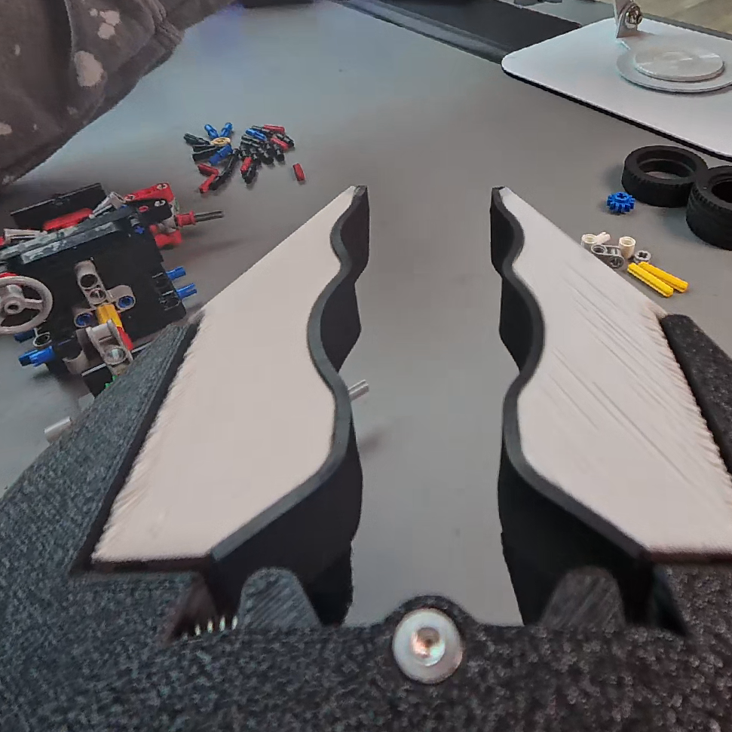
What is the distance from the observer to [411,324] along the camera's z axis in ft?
0.859

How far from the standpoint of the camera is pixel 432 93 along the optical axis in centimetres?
41.4

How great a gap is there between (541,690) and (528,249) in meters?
0.073

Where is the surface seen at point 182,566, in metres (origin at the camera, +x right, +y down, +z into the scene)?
(-0.018, 0.019, 0.069)

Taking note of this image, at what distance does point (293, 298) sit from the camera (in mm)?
100

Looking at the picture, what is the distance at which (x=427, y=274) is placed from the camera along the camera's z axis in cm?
28.2

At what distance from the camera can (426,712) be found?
0.177 feet

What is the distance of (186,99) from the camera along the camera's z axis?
45.3 centimetres

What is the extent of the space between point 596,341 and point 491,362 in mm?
155

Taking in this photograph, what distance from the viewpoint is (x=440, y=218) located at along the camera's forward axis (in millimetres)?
310

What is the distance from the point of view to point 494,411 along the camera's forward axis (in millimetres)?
226

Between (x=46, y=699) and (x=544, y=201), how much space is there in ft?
0.983

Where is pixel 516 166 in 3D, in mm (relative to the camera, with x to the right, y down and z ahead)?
(90, -120, 335)

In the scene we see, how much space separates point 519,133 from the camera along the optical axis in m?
0.362

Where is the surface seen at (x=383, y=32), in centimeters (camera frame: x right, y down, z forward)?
(1.7, -31.1, 51.4)
